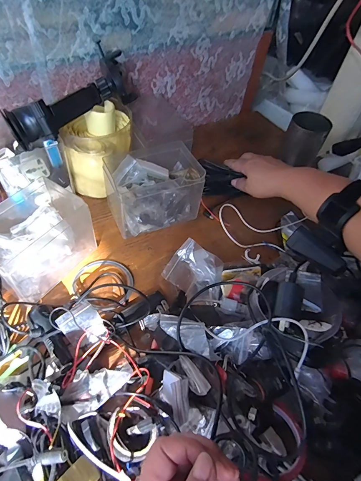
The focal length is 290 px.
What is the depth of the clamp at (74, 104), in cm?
41.7
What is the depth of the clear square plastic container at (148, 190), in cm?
46.9
